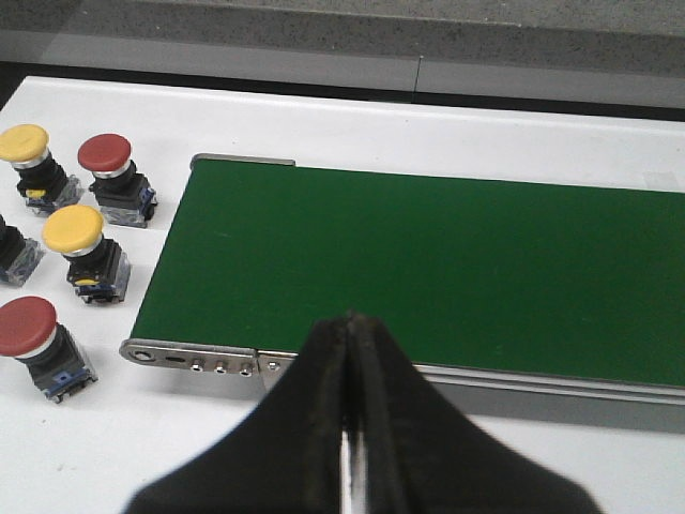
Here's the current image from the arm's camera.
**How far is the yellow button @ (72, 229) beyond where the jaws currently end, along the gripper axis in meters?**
Estimated 0.231 meters.

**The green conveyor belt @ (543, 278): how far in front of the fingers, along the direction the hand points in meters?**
Still 0.208 meters.

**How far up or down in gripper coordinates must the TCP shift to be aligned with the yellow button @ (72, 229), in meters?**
Move the gripper 0.046 meters down.

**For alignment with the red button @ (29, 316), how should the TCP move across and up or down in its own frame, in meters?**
Move 0.180 meters to the left and 0.081 meters down.

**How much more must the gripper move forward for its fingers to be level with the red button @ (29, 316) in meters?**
0.179 meters from the fingertips.

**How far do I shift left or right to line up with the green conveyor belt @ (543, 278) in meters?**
I'd say 0.131 meters to the right.

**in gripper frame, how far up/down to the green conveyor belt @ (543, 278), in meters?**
Move 0.073 meters down.

